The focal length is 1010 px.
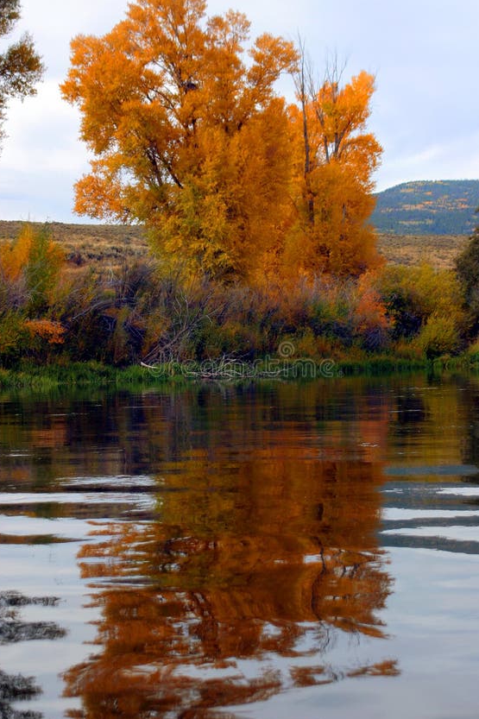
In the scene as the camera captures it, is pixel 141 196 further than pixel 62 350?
Yes

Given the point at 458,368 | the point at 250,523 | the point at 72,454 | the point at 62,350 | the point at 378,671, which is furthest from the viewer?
the point at 458,368

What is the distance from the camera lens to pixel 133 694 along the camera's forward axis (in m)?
2.95

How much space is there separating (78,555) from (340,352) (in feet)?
98.7

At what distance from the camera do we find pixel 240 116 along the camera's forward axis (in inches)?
1525

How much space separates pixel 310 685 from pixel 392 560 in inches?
66.3

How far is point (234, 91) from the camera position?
38.5m

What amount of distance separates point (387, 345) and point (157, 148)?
11373 millimetres

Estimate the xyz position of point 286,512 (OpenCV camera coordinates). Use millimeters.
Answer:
(273, 894, 5921)

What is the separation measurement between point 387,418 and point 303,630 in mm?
10461

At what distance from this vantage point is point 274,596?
395cm

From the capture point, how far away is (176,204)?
3811cm

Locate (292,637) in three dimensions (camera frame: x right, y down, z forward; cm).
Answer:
(18, 94, 342)

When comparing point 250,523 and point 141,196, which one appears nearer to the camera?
point 250,523

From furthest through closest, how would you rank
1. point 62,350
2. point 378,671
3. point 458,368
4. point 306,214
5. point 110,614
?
point 306,214
point 458,368
point 62,350
point 110,614
point 378,671

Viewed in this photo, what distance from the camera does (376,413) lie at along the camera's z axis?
14.9 metres

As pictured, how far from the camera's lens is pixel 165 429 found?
12460 mm

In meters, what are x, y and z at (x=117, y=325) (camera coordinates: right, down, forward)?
(-3.32, -0.92, 27.66)

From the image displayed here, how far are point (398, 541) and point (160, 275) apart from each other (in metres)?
25.3

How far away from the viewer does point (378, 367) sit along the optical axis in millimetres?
35064

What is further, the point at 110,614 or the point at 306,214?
the point at 306,214

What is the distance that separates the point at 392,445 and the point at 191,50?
3111cm

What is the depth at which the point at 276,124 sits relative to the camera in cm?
3927
